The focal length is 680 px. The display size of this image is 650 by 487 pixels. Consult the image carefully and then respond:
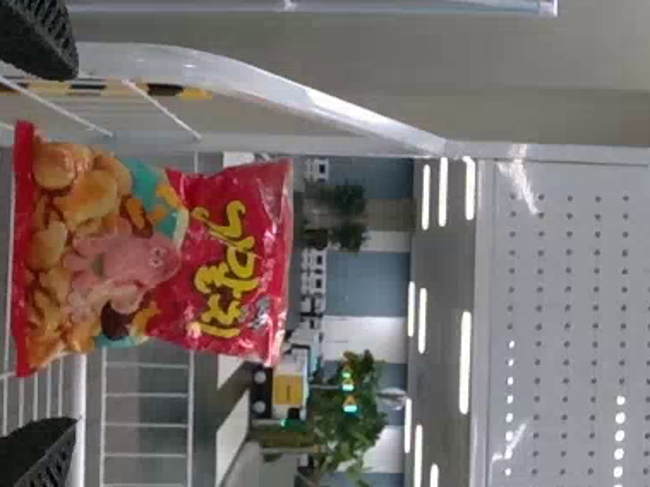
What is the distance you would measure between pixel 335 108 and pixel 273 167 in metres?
0.140

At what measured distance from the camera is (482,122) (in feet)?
6.306

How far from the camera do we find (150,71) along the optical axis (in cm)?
33.3

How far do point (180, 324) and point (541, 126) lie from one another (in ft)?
5.413

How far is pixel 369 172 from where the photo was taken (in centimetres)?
858.1

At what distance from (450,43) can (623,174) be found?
1088mm

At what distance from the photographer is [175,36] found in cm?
161.4

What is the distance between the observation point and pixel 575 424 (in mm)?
579

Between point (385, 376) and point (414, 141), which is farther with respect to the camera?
point (385, 376)

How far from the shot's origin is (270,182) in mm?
559

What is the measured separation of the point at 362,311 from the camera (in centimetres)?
845.0

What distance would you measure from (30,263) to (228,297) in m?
0.143

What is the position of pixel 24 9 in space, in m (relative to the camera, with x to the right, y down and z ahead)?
(-0.063, -0.049, 0.142)

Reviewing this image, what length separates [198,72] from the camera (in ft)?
1.113

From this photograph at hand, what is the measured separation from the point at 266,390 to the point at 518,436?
7759mm

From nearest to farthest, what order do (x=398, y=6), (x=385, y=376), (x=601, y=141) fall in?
(x=398, y=6), (x=601, y=141), (x=385, y=376)

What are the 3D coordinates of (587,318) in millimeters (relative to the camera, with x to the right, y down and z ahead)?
(229, 65, 579)

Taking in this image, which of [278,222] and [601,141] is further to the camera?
[601,141]

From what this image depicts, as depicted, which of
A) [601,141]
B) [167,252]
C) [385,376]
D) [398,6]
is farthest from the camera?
[385,376]

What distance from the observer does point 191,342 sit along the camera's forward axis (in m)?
0.530

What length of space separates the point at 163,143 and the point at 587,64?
1.290m

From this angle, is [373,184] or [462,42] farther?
[373,184]

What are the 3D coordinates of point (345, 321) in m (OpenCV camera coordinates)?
(0.264, 0.984, 8.488)
